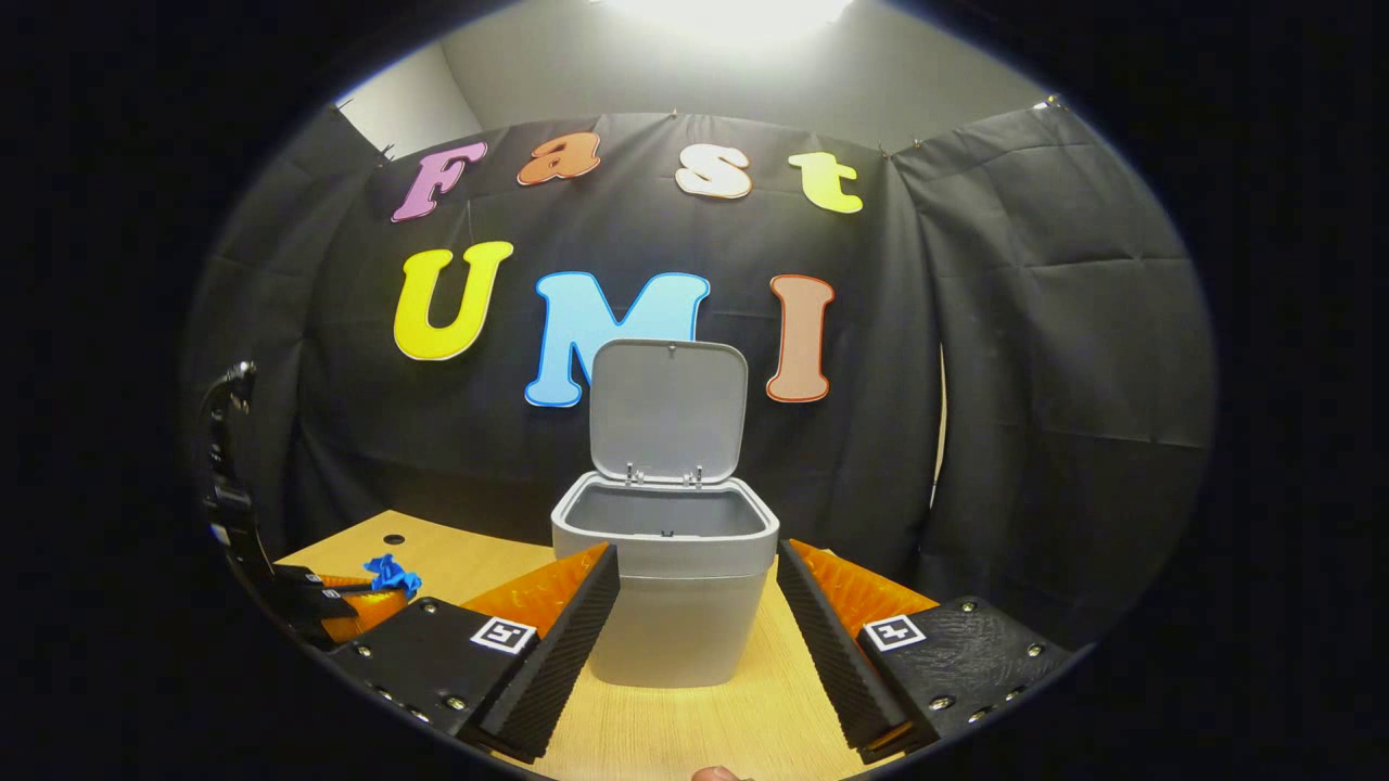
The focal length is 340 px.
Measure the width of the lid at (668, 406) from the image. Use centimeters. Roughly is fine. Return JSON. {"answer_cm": 20}
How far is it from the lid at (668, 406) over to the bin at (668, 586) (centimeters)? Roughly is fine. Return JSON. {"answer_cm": 24}
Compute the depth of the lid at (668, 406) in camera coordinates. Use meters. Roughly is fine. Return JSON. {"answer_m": 0.43}
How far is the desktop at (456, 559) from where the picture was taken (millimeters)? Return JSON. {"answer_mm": 505}
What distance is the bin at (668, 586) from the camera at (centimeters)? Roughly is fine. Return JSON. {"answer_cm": 26}
